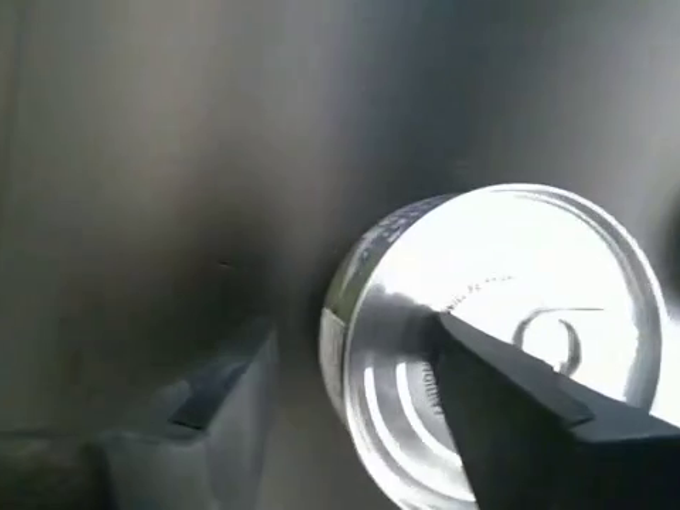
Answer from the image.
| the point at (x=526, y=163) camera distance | 14.3 centimetres |
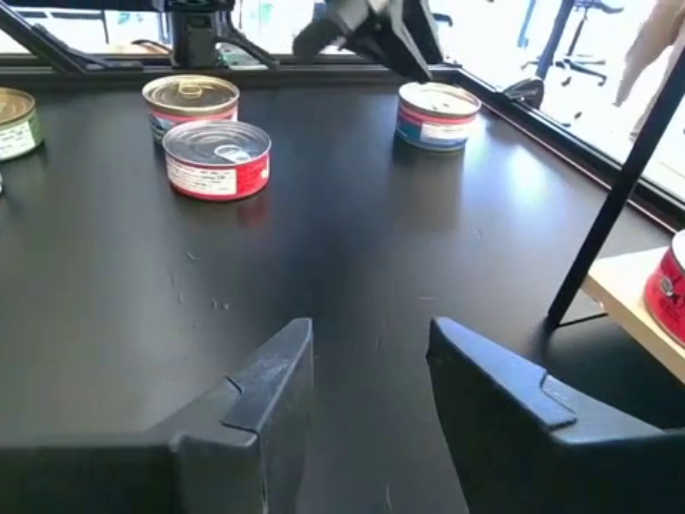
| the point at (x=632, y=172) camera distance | 23.7 centimetres |
